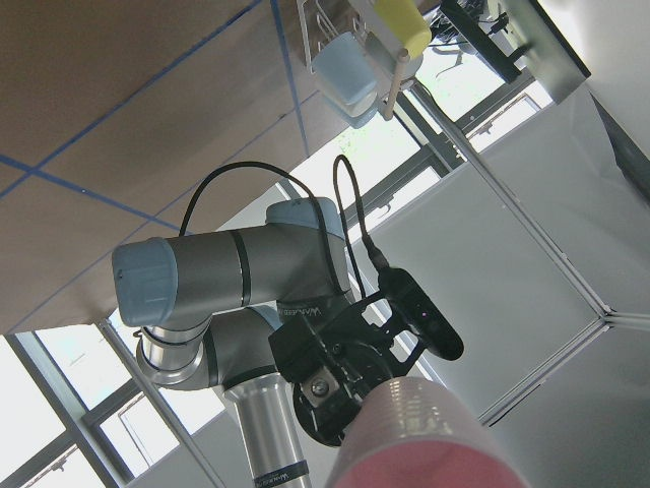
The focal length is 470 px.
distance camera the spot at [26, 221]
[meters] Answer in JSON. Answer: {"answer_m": 0.702}
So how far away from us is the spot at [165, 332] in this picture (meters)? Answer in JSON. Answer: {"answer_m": 0.478}
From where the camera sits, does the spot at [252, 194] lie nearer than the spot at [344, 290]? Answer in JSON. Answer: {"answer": false}
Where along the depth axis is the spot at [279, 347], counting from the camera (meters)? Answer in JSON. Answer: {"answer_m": 0.313}
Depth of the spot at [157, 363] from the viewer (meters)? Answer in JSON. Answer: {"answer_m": 0.536}
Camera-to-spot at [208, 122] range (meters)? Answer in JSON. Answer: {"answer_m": 0.825}
